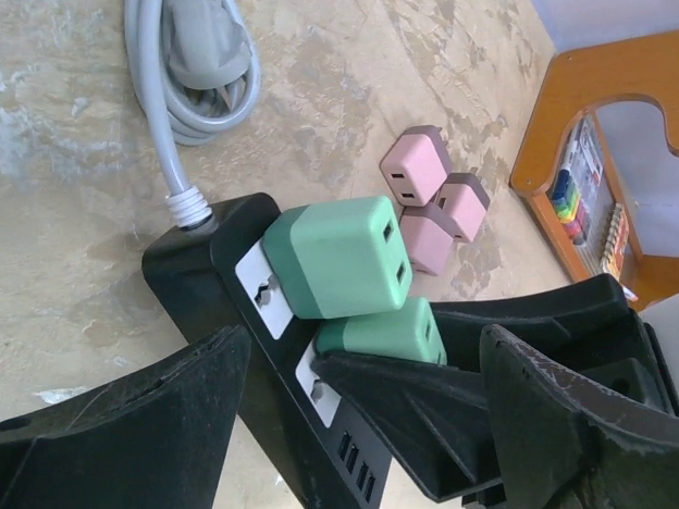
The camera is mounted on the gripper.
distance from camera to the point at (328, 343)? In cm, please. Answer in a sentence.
The camera is 19 cm from the point at (328, 343).
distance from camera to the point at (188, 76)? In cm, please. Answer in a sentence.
The camera is 21 cm from the point at (188, 76).
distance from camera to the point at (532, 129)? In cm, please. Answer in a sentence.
The camera is 48 cm from the point at (532, 129).
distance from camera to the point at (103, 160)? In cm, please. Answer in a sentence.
The camera is 21 cm from the point at (103, 160).
